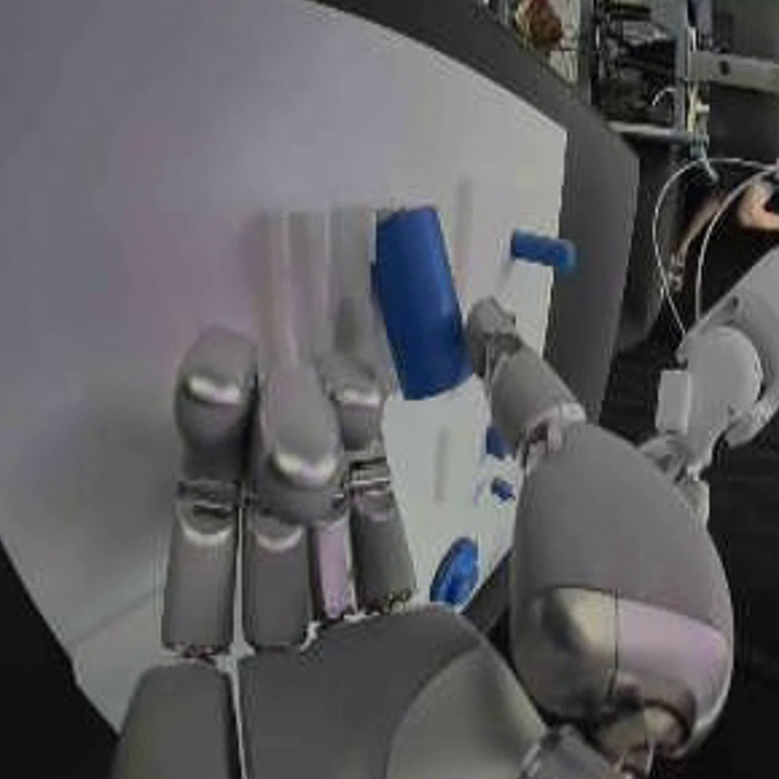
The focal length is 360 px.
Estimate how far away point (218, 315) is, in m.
0.111
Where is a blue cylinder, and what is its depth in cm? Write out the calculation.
Location: (415, 278)
Endpoints: (382, 311), (455, 295)
Size in the image = sqrt((455 - 382)^2 + (311 - 295)^2) = 75 px
Real size: about 3.0 cm
Distance = focal length * real size / size in the image = 360 * 3.0 / 75 = 14.4 cm
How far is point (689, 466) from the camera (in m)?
0.308
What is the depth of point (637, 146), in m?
1.050
